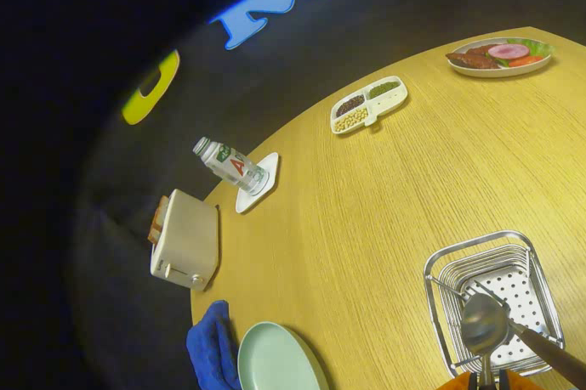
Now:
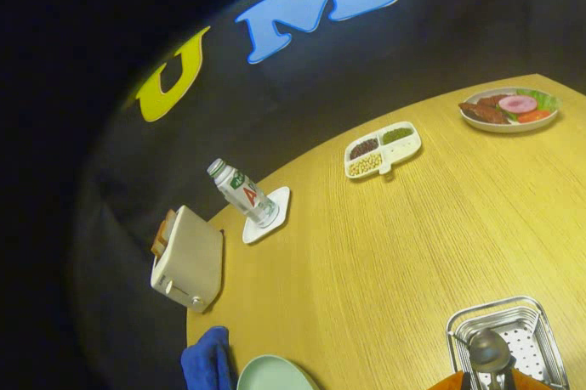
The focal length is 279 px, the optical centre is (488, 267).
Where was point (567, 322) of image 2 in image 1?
[567, 264]
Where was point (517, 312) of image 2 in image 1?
[507, 251]
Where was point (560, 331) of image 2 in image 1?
[559, 275]
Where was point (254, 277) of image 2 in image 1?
[248, 246]
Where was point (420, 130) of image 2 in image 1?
[407, 82]
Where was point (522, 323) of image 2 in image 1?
[515, 265]
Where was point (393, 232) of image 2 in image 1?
[380, 181]
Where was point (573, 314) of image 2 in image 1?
[573, 256]
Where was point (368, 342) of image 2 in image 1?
[357, 297]
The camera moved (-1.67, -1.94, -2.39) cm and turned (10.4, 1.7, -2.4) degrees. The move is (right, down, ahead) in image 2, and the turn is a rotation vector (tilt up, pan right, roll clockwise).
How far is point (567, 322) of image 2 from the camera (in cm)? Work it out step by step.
In image 1: (567, 264)
Lens distortion: too large to triangulate
Depth by eye ≈ 27.7 cm
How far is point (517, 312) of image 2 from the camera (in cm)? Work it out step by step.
In image 1: (507, 251)
Lens distortion: too large to triangulate
Depth by eye ≈ 24.9 cm
